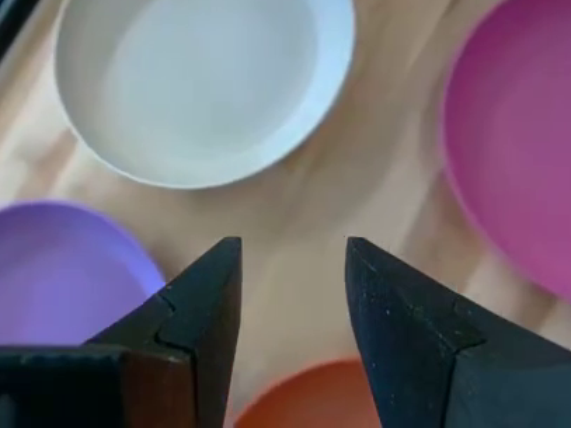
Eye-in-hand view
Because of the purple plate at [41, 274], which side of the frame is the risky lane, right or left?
left
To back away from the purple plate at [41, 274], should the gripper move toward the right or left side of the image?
right
